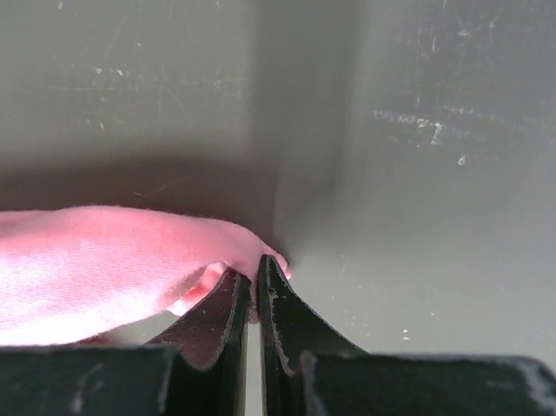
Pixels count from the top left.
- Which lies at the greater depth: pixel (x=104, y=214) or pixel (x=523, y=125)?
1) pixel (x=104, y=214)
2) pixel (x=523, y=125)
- 1
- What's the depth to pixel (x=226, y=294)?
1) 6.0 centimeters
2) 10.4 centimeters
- 2
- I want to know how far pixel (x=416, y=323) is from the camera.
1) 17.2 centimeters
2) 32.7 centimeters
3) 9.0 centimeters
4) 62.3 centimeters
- 1
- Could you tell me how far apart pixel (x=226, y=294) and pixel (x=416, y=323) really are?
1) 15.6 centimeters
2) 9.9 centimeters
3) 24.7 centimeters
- 2
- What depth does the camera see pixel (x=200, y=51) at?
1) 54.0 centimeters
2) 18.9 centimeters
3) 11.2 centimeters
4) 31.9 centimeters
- 3
